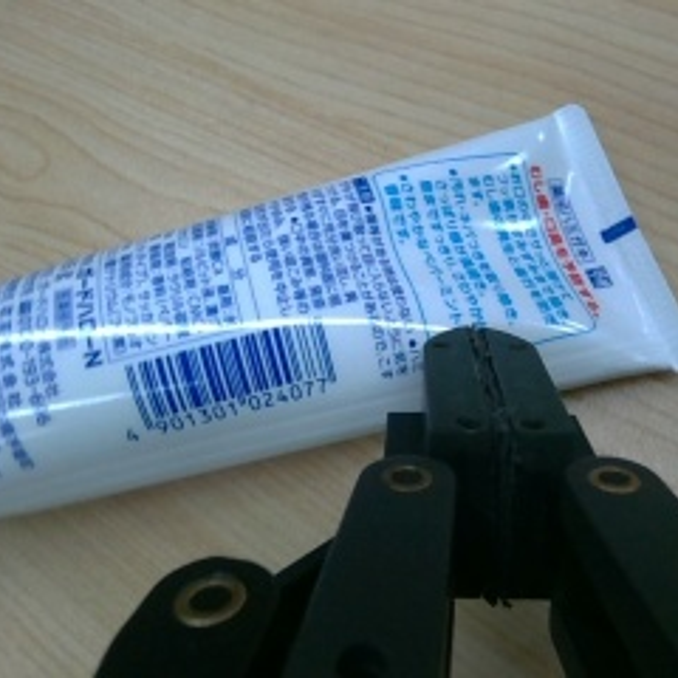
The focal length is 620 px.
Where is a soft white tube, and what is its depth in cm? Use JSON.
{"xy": [210, 346], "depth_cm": 11.1}
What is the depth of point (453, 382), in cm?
8.4
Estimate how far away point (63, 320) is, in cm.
11.1
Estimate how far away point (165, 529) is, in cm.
12.1
